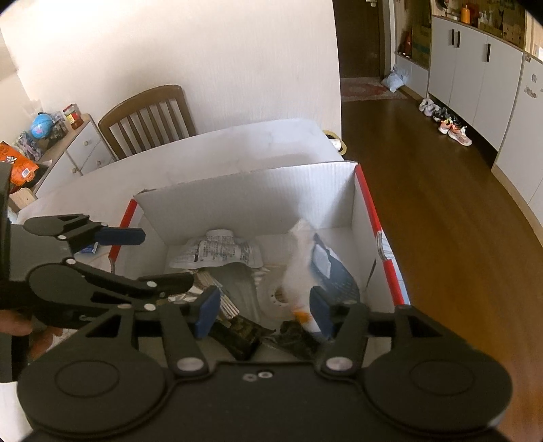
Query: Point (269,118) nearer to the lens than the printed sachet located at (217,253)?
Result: no
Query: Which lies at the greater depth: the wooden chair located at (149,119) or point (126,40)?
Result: the wooden chair located at (149,119)
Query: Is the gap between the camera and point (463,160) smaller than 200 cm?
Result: yes
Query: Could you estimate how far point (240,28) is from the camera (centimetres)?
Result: about 73.1 cm
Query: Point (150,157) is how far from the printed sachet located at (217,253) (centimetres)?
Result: about 38.0 cm
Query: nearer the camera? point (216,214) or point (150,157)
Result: point (216,214)
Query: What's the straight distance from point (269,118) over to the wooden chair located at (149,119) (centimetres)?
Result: about 54.8 cm
